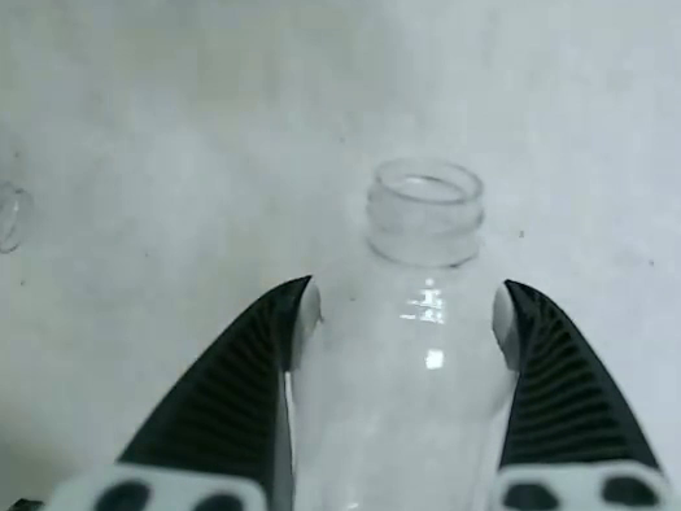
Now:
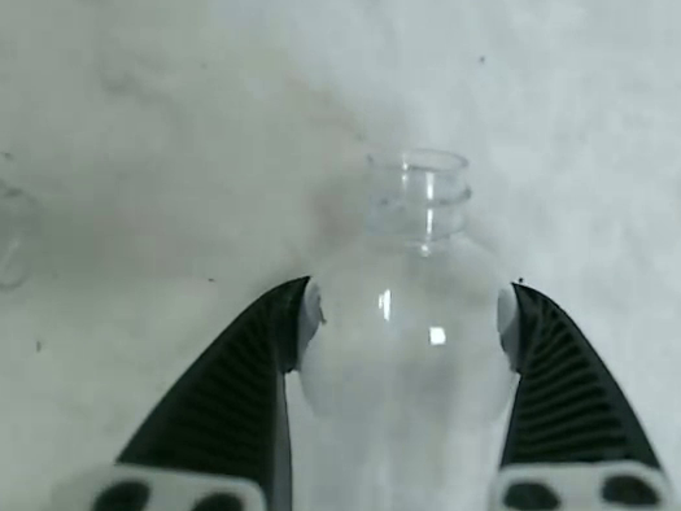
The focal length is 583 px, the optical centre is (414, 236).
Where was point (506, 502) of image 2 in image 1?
on the gripper
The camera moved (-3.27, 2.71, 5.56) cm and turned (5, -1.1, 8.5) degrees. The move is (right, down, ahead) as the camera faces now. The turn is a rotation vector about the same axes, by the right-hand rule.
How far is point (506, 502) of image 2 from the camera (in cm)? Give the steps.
Match in image 1: it moves with the camera, so can't triangulate
Estimated depth ≈ 7.6 cm
